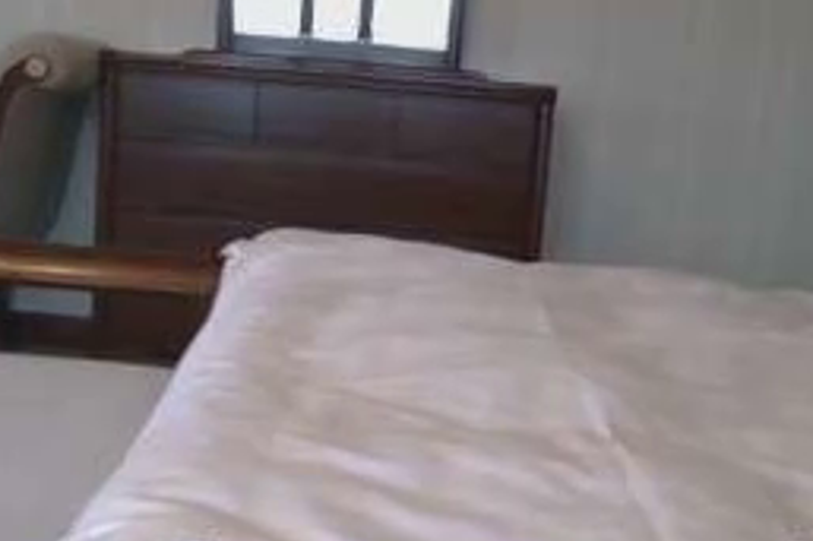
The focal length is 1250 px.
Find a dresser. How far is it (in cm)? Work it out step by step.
Location: (223, 147)
Edge pixels: (101, 151), (547, 159)
Span in the image = √((547 - 101)² + (159 - 151)²) = 446 px
Physical span ≈ 112.8 cm
Distance from the camera = focal length × physical span / span in the image = 1250 × 112.8 / 446 = 316.1 cm
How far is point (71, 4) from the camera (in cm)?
355.0
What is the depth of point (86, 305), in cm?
359.7
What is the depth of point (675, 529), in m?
0.64
